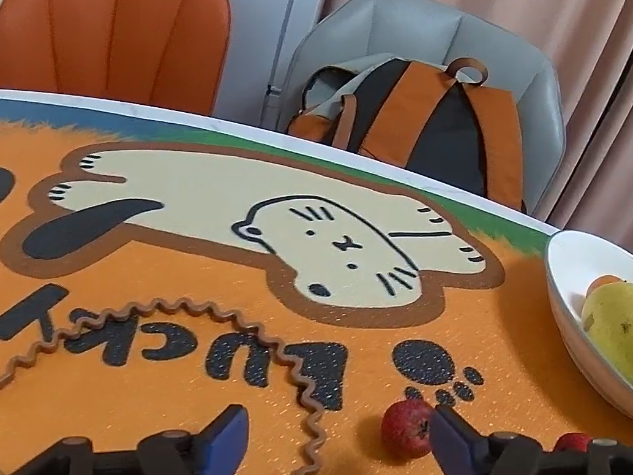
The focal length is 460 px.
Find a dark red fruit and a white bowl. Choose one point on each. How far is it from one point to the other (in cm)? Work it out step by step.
Dark red fruit: pixel (405, 420), depth ≈ 18.2 cm
White bowl: pixel (578, 257), depth ≈ 33.3 cm
Gap across the image ≈ 18.7 cm
Depth gap = 33.3 − 18.2 = 15.1 cm
Distance = √(gap across the image² + depth gap²) = √(18.7² + 15.1²) = 24.0 cm
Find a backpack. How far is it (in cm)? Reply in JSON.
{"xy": [415, 116], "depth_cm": 60.9}
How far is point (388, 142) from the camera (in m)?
0.592
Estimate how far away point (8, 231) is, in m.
0.218
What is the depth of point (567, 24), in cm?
111.5
